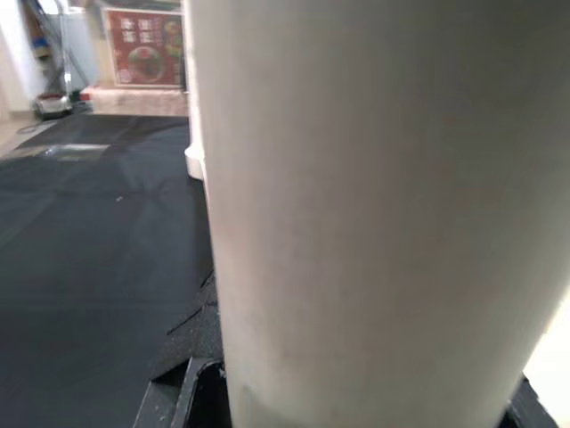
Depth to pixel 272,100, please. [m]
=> Relative to the camera, pixel 272,100 sits at a depth of 0.043 m.
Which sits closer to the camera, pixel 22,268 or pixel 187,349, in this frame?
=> Comparing pixel 22,268 with pixel 187,349, the nearer to the camera is pixel 187,349.
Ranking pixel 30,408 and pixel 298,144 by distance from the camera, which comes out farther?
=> Between pixel 298,144 and pixel 30,408, the one that lies farther from the camera is pixel 30,408.
